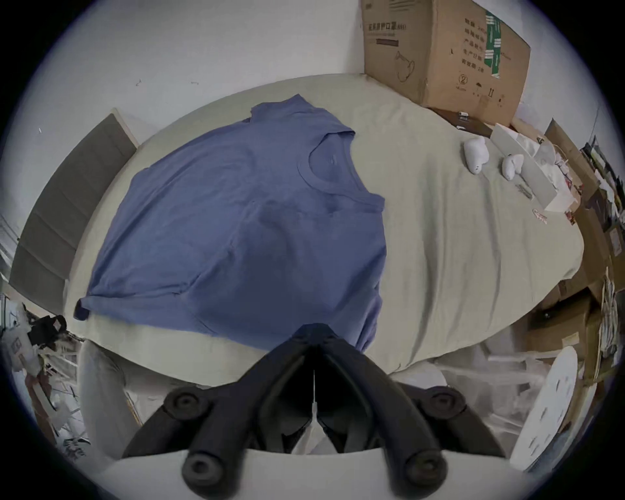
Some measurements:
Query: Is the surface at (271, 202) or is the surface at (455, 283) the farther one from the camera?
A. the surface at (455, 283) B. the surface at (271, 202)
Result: B
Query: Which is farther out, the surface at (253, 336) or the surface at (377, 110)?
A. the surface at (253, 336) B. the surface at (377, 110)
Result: B
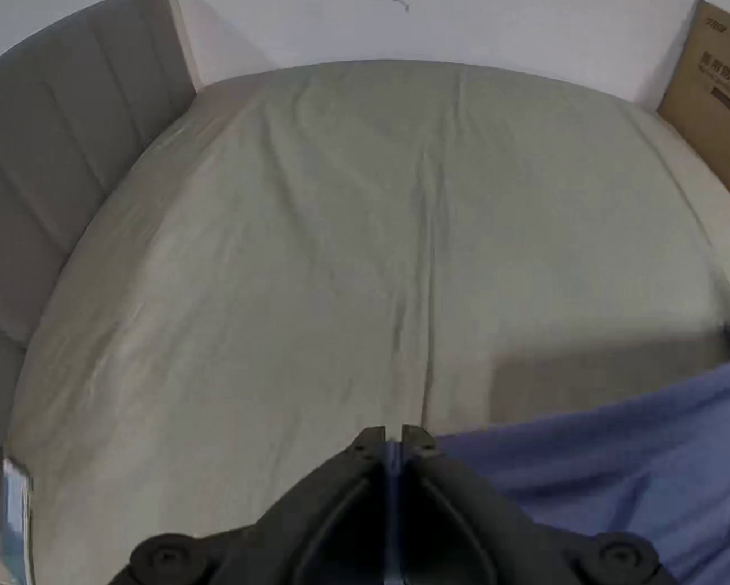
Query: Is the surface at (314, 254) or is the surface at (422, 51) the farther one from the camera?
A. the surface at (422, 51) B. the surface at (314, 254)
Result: A
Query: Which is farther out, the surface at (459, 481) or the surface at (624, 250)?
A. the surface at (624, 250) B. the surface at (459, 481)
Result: A
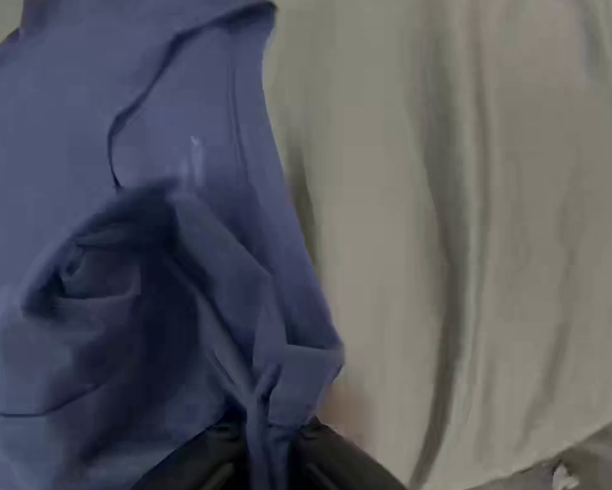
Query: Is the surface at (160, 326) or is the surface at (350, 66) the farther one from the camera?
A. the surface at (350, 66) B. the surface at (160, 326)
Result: A
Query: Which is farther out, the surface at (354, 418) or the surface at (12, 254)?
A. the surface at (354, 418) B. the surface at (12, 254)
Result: B
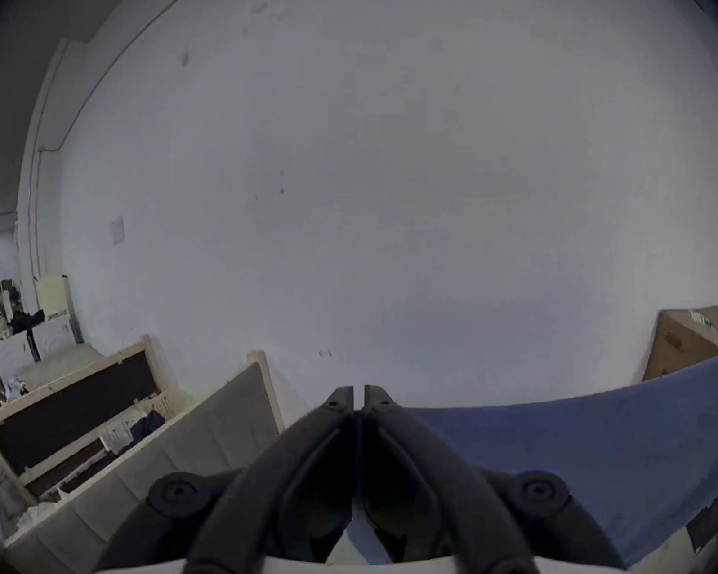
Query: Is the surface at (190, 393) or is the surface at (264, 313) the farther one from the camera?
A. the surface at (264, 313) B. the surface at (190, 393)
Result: B
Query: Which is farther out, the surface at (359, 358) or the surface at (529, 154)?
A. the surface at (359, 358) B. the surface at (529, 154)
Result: A
